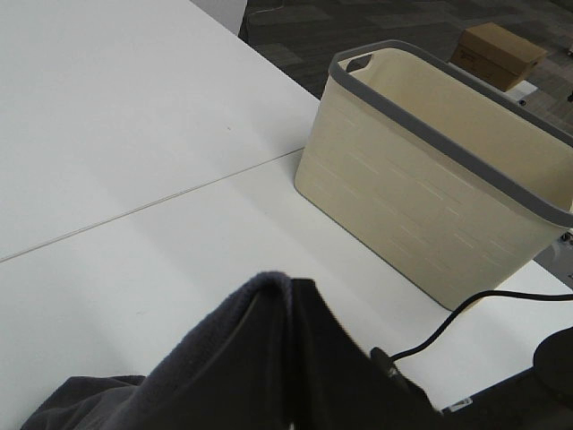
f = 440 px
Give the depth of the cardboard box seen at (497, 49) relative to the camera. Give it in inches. Approx. 75.1 inches.
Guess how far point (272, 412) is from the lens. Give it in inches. Approx. 2.5 inches.
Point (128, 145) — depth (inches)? Approx. 25.4 inches.
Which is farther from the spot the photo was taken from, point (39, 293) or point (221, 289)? Point (221, 289).
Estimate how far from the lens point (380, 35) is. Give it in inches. Approx. 157.2 inches.
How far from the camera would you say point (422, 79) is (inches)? Approx. 29.2 inches.
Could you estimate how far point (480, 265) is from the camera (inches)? Approx. 21.4 inches.
